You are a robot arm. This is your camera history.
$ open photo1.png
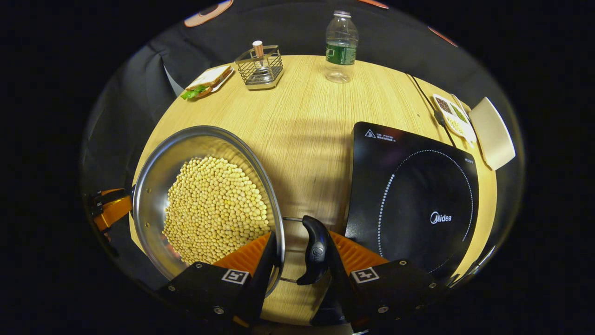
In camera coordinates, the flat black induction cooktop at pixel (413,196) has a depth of 12.8 cm.
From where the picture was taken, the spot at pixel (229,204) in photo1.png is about 17.4 cm away.
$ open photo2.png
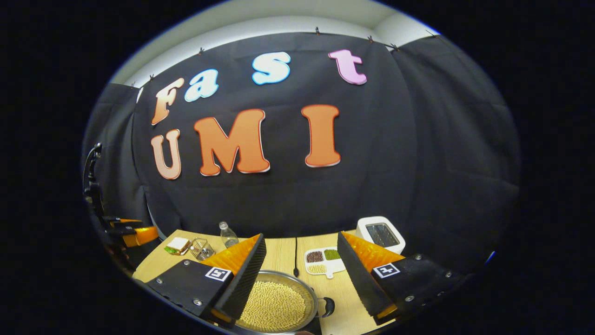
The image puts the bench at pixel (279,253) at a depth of 56.2 cm.
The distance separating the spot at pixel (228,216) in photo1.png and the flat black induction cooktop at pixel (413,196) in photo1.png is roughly 22.6 cm.
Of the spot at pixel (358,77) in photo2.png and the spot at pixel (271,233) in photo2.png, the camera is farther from the spot at pixel (271,233) in photo2.png.
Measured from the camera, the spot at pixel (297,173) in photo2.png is 57.0 cm away.
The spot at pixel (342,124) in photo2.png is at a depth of 51.6 cm.
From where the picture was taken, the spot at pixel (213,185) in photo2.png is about 58.2 cm away.
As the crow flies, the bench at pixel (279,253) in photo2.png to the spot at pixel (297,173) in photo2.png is 41.4 cm.
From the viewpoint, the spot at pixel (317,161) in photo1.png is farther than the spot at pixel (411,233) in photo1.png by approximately 9.7 cm.
